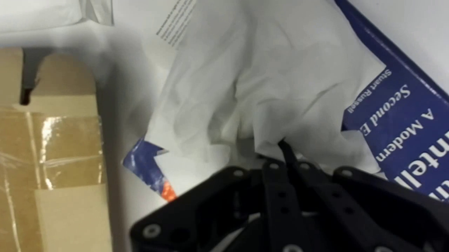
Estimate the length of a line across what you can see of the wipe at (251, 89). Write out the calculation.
True size ≈ 12.1 cm
Edges: (163, 89), (361, 89)
Size in pixels = 361 - 163 = 198 px
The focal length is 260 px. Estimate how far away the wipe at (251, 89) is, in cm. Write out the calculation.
Depth = focal length * true size / size in pixels = 260 * 12.1 / 198 = 15.9 cm
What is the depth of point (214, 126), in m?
0.154
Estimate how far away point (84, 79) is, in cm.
16.6
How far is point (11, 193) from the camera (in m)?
0.168
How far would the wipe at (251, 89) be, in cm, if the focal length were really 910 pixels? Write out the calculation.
Depth = focal length * true size / size in pixels = 910 * 12.1 / 198 = 55.6 cm
